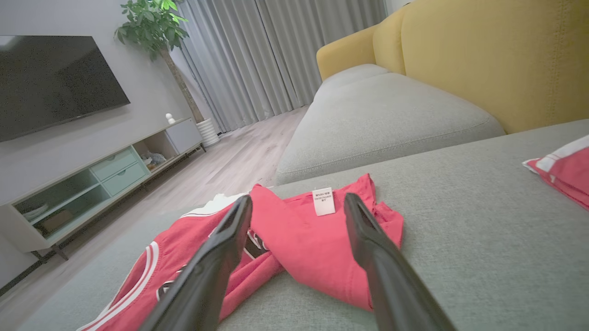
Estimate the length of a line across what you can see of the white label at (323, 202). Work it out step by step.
Physical size ≈ 3.4 cm
Endpoints: (321, 188), (326, 214)
Apparent size = √((326 − 321)² + (214 − 188)²) = 26 px
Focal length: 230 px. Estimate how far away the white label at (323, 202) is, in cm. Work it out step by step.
Depth = focal length × physical size ÷ apparent size = 230 × 3.4 ÷ 26 = 30.1 cm
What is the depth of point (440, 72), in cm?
80.6
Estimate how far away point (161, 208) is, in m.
1.742
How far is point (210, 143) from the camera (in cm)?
329.2
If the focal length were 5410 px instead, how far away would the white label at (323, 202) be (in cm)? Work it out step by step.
Depth = focal length × physical size ÷ apparent size = 5410 × 3.4 ÷ 26 = 707.5 cm
